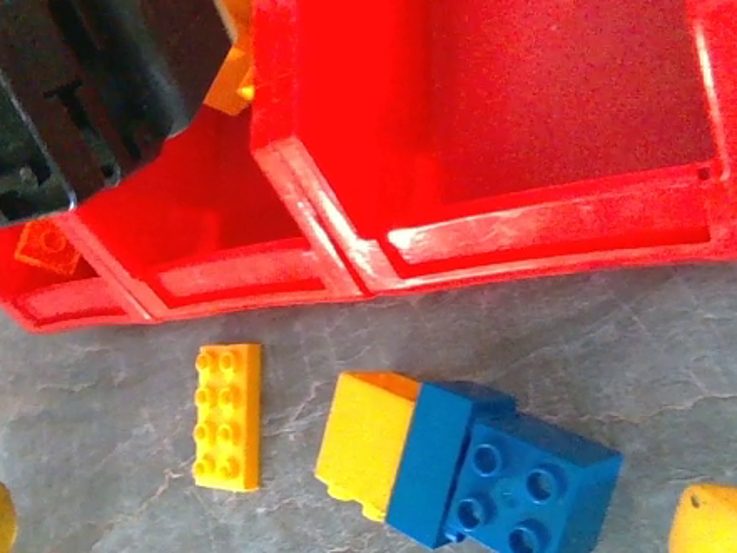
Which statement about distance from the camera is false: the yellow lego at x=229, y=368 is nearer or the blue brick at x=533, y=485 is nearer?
The yellow lego is nearer
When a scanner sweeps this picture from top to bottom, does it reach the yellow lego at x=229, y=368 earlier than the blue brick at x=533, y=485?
Yes
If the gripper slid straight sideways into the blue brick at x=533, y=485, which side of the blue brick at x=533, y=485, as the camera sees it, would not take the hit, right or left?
Right
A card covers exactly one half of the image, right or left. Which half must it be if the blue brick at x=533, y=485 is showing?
Left
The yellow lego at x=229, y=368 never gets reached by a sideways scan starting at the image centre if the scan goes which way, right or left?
Right
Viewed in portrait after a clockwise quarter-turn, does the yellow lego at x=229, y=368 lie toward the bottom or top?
Top
